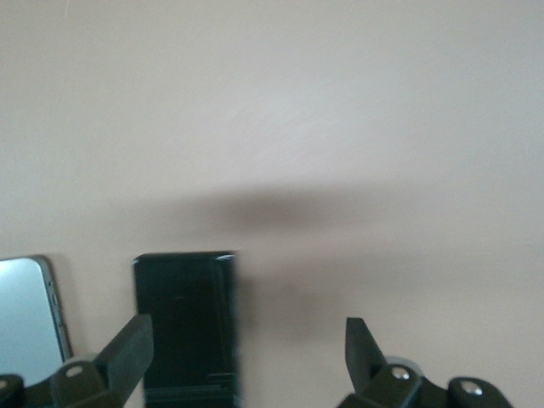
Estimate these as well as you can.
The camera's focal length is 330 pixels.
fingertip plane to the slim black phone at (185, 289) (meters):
0.069
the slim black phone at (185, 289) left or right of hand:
left
